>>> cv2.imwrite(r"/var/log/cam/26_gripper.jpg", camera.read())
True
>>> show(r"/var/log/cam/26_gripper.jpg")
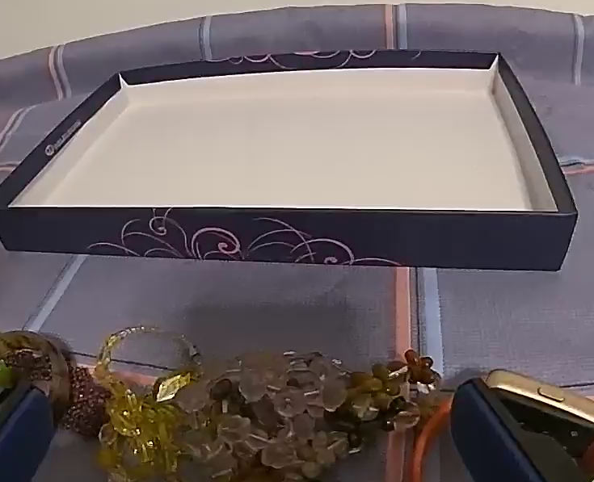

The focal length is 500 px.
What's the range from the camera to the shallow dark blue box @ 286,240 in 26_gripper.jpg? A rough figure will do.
It's roughly 21 cm from the lens.
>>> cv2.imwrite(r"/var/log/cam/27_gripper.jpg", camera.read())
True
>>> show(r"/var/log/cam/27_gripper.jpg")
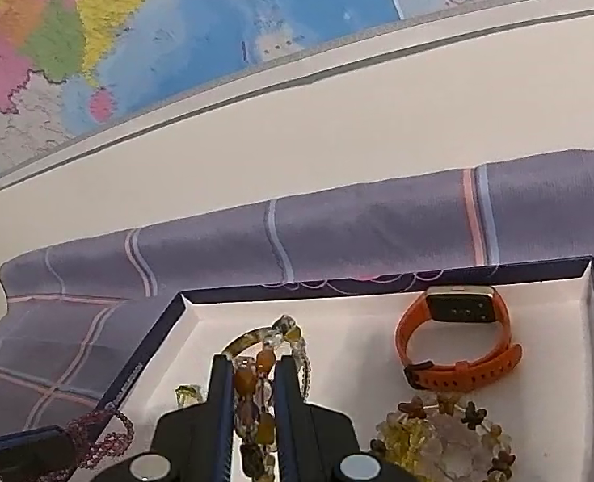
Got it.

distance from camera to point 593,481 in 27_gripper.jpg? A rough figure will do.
17 cm.
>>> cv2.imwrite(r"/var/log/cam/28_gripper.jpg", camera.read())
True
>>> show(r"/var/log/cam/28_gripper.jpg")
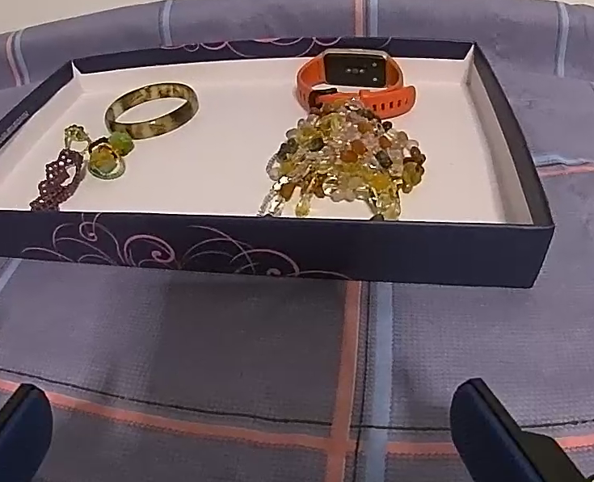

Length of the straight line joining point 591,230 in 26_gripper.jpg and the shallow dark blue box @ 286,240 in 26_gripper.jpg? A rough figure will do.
They're about 15 cm apart.
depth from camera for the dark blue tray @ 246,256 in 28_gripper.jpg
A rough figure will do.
I'd say 19 cm.
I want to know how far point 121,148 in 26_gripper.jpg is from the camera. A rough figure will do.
It's about 33 cm away.
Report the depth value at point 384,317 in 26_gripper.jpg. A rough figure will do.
19 cm, roughly.
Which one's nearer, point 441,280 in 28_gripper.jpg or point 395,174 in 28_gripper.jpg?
I'd say point 441,280 in 28_gripper.jpg.
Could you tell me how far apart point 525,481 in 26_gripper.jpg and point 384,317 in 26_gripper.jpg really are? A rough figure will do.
Roughly 12 cm in a straight line.
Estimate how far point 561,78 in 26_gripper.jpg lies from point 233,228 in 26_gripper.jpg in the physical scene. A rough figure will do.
The distance is about 34 cm.
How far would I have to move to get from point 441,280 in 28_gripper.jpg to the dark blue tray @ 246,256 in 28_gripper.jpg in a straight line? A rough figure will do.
About 8 cm.
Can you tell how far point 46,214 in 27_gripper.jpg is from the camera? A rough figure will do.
I'd estimate 56 cm.
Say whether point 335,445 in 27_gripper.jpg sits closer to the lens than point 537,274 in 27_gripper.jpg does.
Yes
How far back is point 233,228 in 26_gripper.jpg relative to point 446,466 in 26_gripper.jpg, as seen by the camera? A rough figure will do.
7 cm behind.
